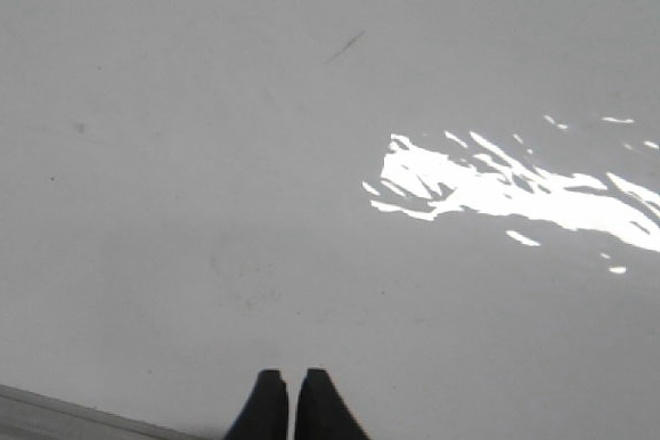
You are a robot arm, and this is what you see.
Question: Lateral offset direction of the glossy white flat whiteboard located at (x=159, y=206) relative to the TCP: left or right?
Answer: left

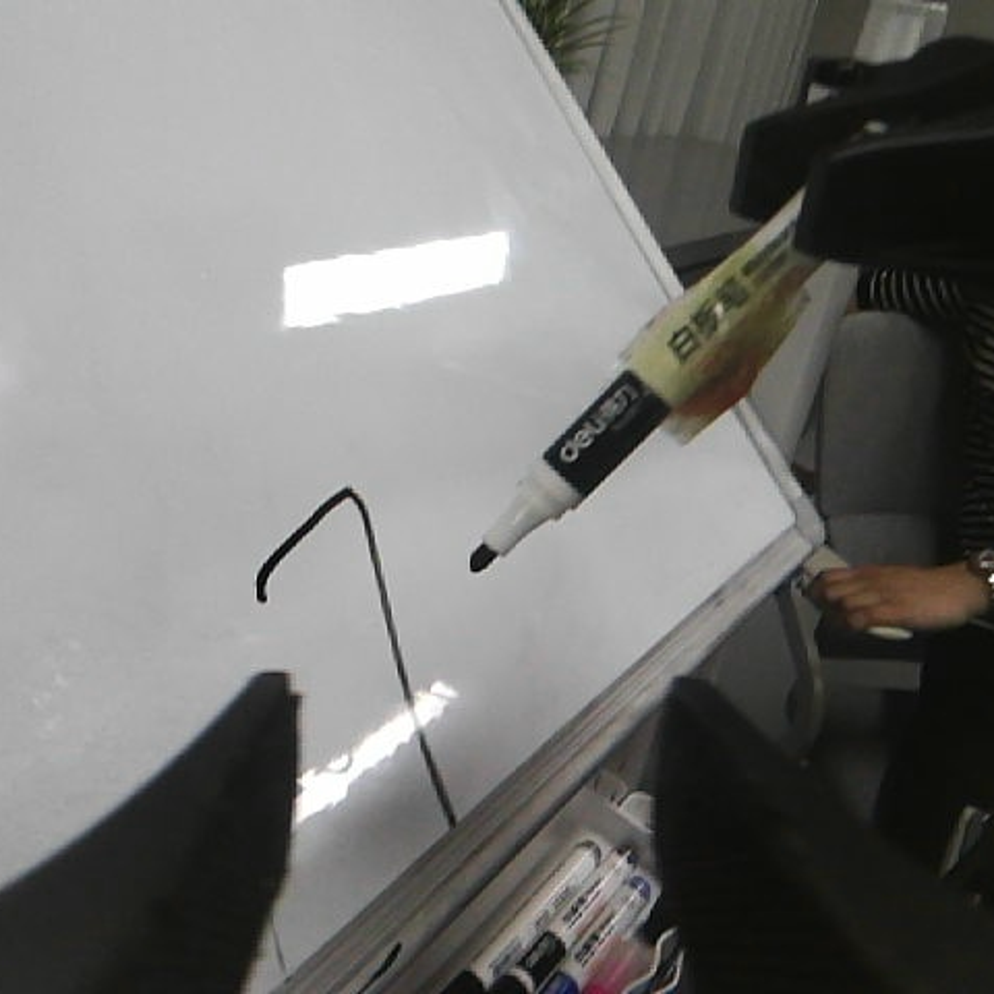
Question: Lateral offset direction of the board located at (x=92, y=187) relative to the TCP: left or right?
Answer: left

